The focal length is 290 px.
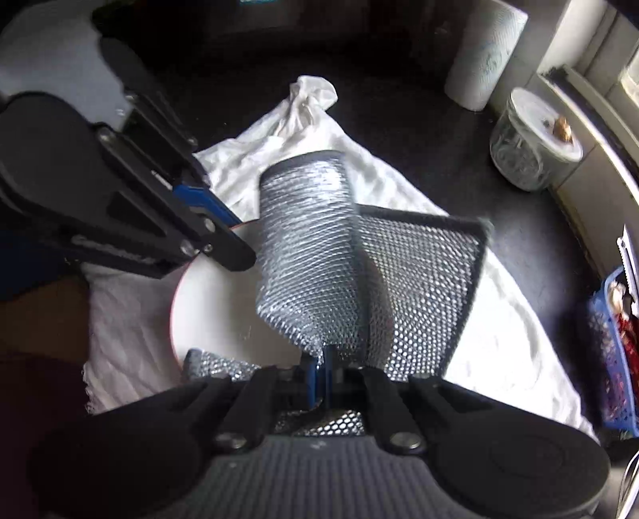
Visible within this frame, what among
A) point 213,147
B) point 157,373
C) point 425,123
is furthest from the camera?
point 425,123

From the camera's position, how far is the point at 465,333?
0.684ft

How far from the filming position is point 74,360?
189 mm

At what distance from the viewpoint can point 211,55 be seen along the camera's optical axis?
308 millimetres

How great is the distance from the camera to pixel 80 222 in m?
0.06

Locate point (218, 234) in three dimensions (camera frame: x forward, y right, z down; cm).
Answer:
(13.3, -4.7, -2.2)

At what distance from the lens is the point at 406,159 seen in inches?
10.79

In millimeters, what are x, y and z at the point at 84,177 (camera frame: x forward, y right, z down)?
(61, -66, -29)

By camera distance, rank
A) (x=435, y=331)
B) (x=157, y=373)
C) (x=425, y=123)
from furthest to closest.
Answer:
1. (x=425, y=123)
2. (x=157, y=373)
3. (x=435, y=331)

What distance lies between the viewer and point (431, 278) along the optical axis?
0.350ft

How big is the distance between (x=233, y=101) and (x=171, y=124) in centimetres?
22.1

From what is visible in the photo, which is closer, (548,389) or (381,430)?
(381,430)

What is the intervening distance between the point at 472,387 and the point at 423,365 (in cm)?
12.0

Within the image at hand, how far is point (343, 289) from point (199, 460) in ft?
0.29

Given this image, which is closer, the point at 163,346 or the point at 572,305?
the point at 163,346

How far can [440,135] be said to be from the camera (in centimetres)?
29.6

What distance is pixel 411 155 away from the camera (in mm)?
278

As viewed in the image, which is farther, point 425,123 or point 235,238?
point 425,123

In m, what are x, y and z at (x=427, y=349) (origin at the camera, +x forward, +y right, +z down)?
(0.109, 0.042, 0.026)

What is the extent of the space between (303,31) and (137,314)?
397 mm

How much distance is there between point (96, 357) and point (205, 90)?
12.93 inches

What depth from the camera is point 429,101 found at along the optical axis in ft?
1.06

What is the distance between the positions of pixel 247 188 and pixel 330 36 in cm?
29.5
